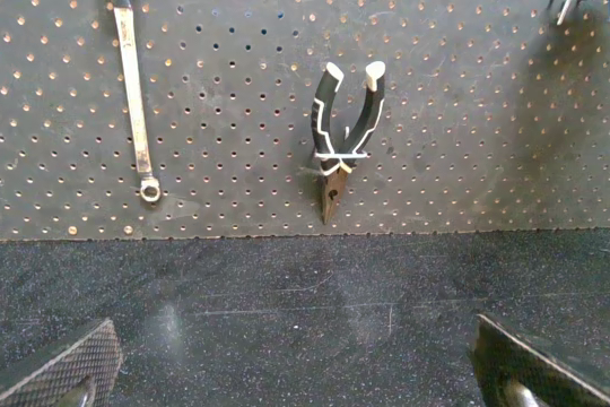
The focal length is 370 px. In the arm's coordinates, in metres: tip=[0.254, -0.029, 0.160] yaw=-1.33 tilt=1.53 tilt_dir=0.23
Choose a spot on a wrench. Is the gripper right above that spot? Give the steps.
Wrench: pixel (133, 89)
Where the gripper would land: below the image
Gap right in the image: about -0.139 m
Gap up in the image: about 0.231 m
Image right, in the arm's axes = (cos(yaw), sin(yaw)) = (cos(-1.33), sin(-1.33)) = (0.238, -0.971)
Image up, in the arm's axes = (-sin(yaw), cos(yaw)) = (0.971, 0.238)
Move = gap right * image right + gap up * image up = -0.139 * (0.238, -0.971) + 0.231 * (0.971, 0.238) = (0.191, 0.190) m
Goal = tip + move = (0.254, -0.029) + (0.191, 0.190) = (0.445, 0.161) m
Length of the move = sqrt(0.191^2 + 0.190^2) = 0.269 m
Lined up (within 0.02 m)? 0.269 >= 0.02, so no
